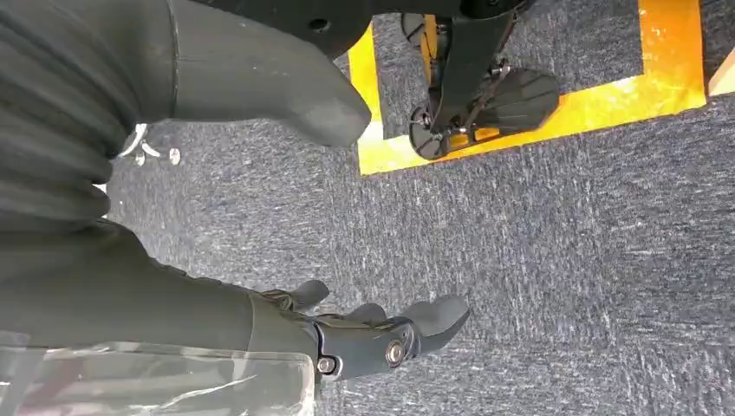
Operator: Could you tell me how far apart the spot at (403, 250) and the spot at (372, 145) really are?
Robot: approx. 7.8in
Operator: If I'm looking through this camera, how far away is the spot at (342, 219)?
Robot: approx. 28.2in
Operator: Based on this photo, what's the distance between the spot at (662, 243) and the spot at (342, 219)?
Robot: approx. 19.2in
